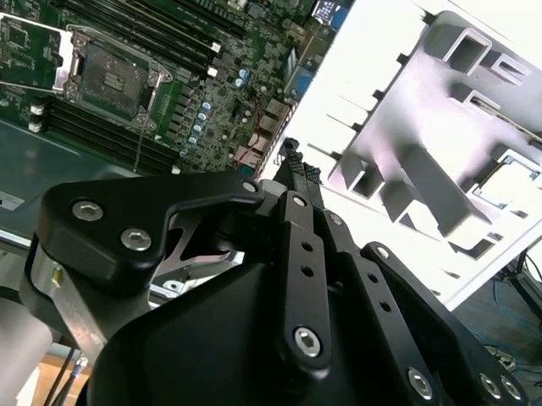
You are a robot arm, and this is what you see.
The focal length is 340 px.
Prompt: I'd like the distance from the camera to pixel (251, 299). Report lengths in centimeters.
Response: 7.7

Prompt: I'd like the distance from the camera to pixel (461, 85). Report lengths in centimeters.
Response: 33.1

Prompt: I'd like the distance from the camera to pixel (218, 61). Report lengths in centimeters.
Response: 30.1

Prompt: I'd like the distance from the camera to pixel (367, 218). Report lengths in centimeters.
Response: 43.2

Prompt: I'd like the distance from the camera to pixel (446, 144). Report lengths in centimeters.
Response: 36.8

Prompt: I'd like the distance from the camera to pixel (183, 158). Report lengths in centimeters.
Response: 36.8

